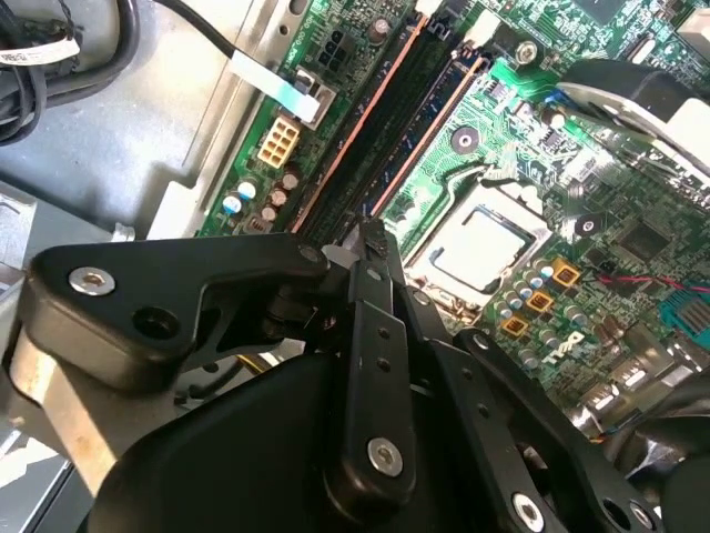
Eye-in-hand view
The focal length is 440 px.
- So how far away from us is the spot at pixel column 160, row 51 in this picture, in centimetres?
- ~18.4 centimetres
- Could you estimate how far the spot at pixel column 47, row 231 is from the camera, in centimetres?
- ~19.5 centimetres
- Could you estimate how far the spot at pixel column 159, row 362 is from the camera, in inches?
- ~2.6 inches
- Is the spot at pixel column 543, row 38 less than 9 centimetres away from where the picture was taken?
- Nope
